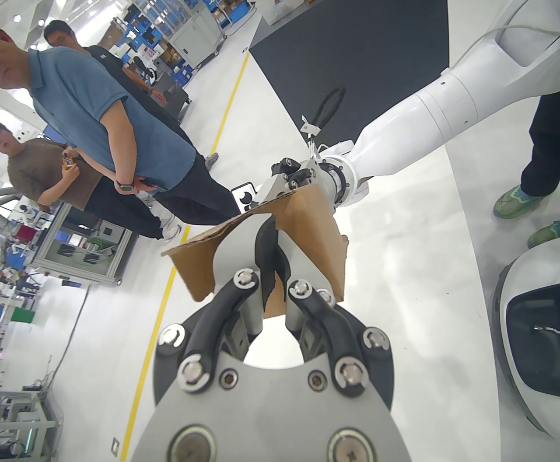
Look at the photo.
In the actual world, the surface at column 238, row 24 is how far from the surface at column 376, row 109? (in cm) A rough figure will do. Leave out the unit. 632
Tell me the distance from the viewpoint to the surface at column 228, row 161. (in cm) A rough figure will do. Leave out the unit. 232
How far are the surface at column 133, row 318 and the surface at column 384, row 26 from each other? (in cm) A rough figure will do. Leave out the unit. 288
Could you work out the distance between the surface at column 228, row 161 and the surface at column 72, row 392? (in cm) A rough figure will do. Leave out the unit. 337
